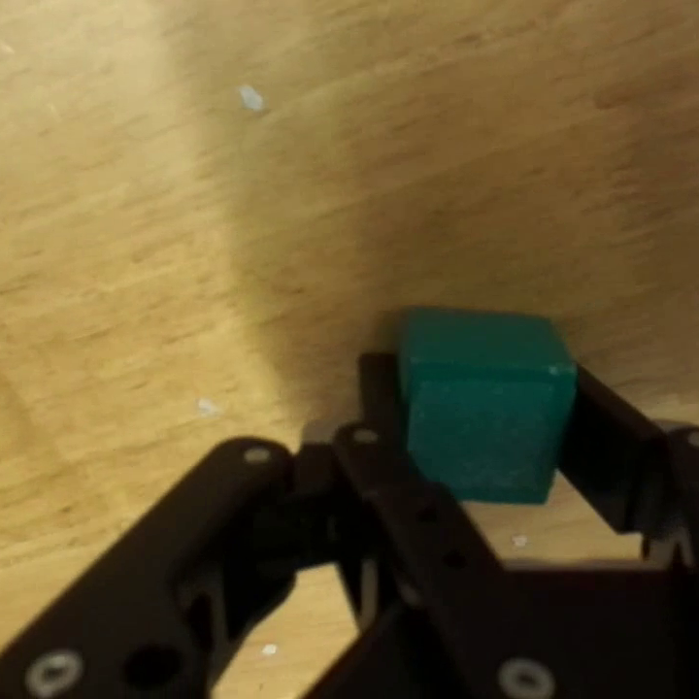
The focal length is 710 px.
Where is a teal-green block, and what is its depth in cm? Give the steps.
Position in the image: (487, 438)
Endpoints: (476, 501), (491, 312)
Apparent size = √((491 − 476)² + (501 − 312)²) = 190 px
True size ≈ 4.0 cm
Distance = focal length × true size / apparent size = 710 × 4.0 / 190 = 14.9 cm
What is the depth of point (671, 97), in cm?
13.6
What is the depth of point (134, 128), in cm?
14.4
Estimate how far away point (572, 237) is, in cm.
14.9
